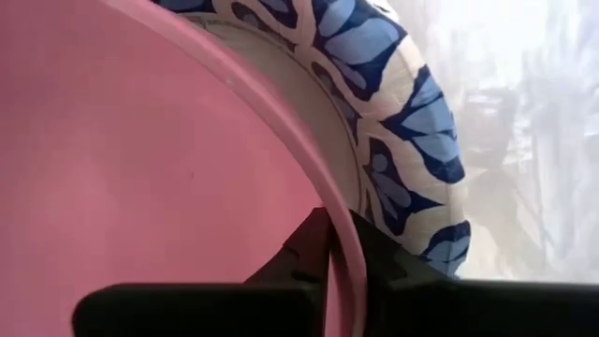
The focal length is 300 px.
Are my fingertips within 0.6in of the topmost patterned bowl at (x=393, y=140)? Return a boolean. false
